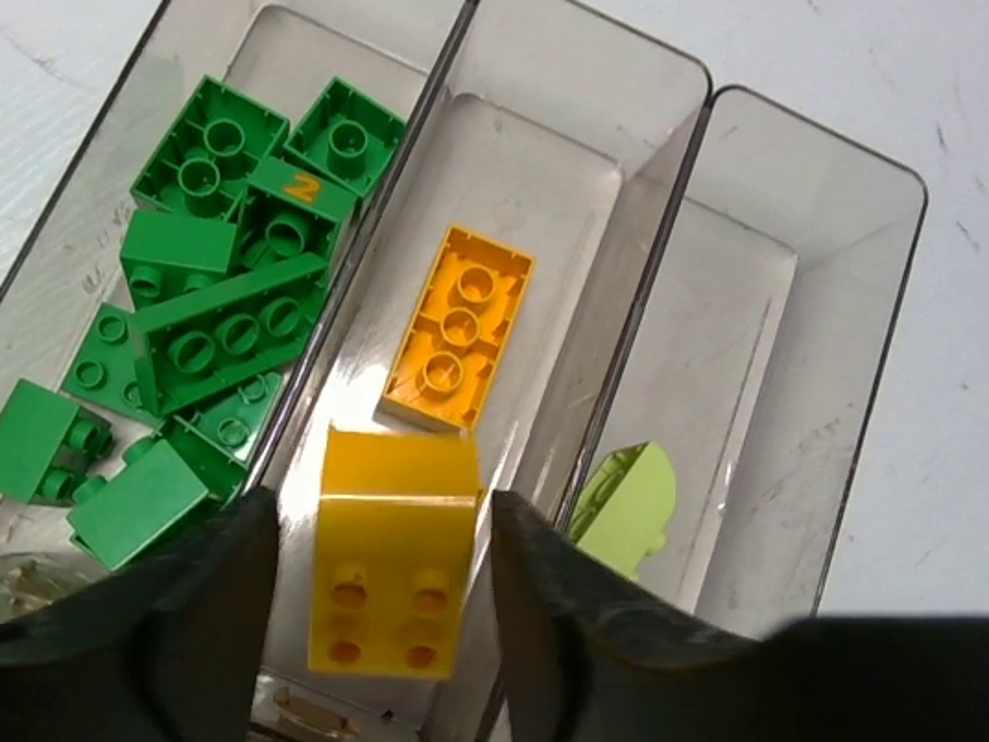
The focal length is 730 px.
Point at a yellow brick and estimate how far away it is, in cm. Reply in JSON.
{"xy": [399, 495], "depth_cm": 13.1}
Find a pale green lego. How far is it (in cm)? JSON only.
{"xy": [626, 504], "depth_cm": 22.4}
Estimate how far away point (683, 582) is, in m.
0.258
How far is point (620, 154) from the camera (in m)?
0.277
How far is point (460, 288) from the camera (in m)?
0.237
